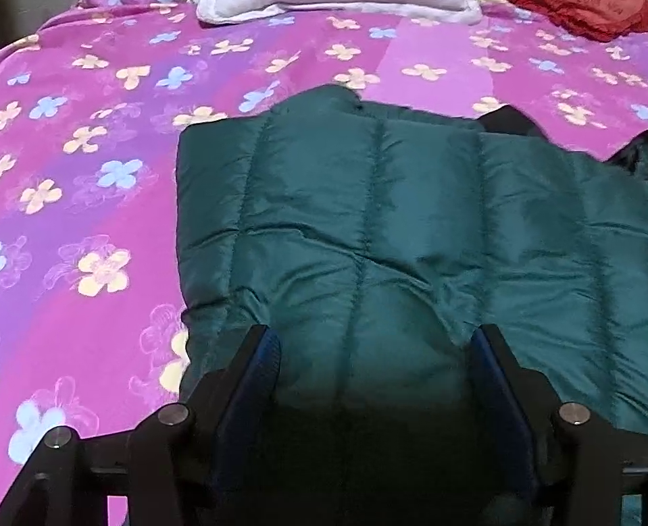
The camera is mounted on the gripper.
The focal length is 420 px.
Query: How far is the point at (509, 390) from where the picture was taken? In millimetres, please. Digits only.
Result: 82
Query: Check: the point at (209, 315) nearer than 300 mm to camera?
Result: Yes
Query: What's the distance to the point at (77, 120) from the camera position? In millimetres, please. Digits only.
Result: 336
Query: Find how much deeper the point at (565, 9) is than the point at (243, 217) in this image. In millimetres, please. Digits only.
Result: 432
